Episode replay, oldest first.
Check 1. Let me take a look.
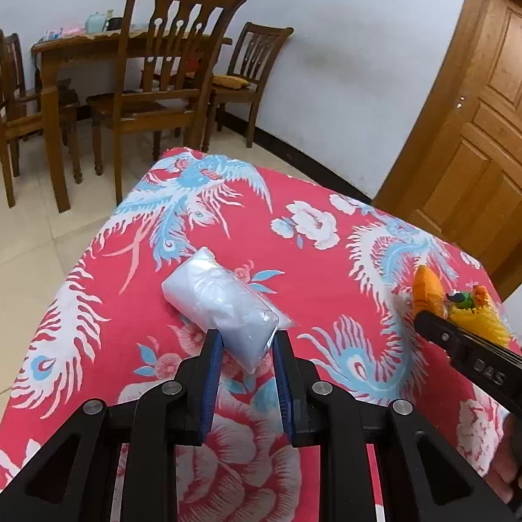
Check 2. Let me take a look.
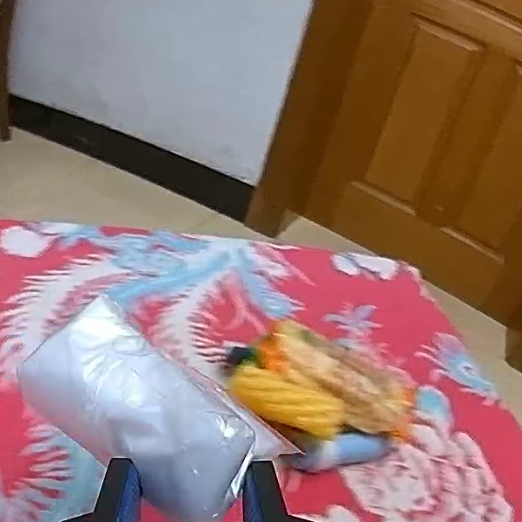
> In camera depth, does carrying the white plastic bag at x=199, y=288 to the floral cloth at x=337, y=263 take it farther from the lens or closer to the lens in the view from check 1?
farther
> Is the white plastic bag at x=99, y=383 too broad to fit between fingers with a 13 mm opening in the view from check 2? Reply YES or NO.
YES
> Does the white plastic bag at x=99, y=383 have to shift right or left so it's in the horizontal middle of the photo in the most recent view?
right
